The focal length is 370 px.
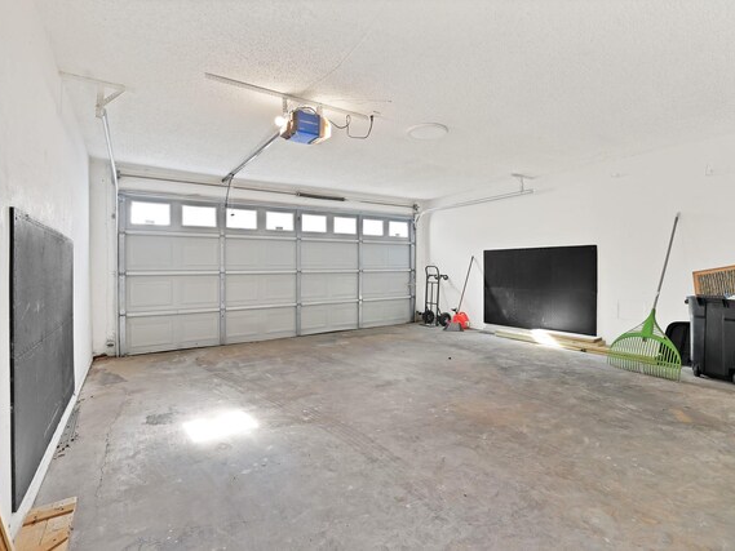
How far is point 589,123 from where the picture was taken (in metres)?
3.66

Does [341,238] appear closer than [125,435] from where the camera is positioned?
No

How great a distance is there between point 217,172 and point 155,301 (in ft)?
6.87

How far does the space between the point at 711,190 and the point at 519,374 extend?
3021mm

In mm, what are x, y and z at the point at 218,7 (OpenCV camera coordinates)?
(-806, -1459, 2031)

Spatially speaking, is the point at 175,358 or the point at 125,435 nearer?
the point at 125,435

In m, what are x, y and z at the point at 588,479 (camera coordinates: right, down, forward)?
(1.24, 1.15, 2.07)

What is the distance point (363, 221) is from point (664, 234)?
4814 millimetres

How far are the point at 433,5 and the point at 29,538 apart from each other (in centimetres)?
318

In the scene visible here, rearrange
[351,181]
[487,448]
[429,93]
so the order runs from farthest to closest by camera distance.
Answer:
[351,181]
[429,93]
[487,448]

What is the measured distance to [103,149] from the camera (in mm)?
4560

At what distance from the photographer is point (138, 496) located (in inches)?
78.0

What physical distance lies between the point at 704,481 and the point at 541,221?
14.7 ft

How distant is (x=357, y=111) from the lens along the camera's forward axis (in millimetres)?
3428

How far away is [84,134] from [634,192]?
6592 mm

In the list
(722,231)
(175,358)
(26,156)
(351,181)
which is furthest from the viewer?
(351,181)

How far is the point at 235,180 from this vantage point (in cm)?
602

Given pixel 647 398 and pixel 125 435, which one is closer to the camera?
pixel 125 435

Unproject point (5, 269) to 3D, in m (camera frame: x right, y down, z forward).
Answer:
(-1.53, -0.03, 1.60)

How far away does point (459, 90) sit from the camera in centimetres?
299

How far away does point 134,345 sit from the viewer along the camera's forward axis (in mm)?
5272

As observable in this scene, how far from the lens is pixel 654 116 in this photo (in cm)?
348

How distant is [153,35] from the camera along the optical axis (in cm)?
231
